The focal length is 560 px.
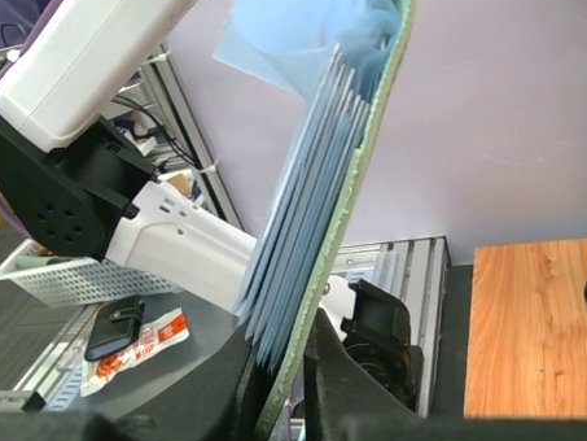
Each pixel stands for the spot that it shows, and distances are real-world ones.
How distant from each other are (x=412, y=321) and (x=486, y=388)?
129mm

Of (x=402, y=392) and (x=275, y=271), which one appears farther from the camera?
(x=402, y=392)

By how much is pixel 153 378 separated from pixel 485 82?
534mm

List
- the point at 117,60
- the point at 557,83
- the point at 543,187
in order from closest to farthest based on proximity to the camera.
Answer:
the point at 117,60, the point at 557,83, the point at 543,187

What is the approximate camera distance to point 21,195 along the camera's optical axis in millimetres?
392

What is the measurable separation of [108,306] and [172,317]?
12.6 cm

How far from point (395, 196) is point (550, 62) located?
0.24 meters

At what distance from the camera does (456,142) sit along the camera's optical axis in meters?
0.68

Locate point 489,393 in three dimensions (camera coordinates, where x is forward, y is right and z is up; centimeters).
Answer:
(52.5, 19.0, -16.8)

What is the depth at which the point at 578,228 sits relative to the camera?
0.69 meters

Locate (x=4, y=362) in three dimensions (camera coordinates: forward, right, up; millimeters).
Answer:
(2381, -1230, -607)

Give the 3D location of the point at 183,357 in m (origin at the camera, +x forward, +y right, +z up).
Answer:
(0.714, -0.141, -0.176)

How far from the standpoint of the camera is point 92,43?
34.2 cm

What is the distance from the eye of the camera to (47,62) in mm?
354

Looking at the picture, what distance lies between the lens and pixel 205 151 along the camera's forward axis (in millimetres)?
769

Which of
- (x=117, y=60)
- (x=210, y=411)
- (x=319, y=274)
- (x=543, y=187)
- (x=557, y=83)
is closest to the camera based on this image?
(x=210, y=411)

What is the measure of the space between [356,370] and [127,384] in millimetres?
669

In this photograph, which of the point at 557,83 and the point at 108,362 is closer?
the point at 557,83

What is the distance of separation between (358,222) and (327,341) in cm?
67.6

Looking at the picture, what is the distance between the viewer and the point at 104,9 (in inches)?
12.98

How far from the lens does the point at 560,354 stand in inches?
21.05

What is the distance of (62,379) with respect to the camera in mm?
760

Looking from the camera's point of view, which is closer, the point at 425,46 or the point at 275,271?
the point at 275,271
